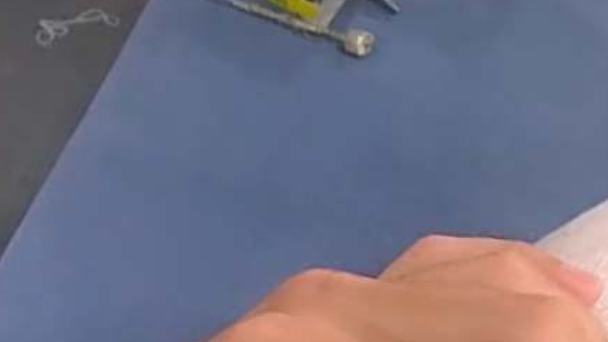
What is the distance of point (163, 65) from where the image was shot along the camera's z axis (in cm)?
84.8

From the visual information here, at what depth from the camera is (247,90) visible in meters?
0.832

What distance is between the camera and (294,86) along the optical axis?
830mm

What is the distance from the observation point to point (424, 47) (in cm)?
84.0

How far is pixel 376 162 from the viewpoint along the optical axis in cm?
79.2

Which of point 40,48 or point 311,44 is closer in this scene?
point 311,44

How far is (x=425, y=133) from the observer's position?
0.796 meters

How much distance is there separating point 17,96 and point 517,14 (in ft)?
4.140

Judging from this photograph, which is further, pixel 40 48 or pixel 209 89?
pixel 40 48

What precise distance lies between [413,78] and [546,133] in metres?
0.150

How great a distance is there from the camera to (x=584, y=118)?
789 mm

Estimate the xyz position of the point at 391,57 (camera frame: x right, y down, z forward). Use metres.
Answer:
(0.094, -0.122, 0.835)

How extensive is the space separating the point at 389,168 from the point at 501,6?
23.6cm

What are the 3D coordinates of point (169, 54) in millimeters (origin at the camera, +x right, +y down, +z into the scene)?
(-143, -125, 856)

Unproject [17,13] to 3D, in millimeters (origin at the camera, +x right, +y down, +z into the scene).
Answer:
(-641, -355, 1820)

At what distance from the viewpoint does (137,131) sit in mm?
815

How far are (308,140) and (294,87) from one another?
0.206ft

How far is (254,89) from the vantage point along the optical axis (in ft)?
2.725

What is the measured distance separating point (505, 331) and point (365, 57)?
2.334 ft

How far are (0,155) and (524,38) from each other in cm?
127.7

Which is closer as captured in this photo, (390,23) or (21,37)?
(390,23)
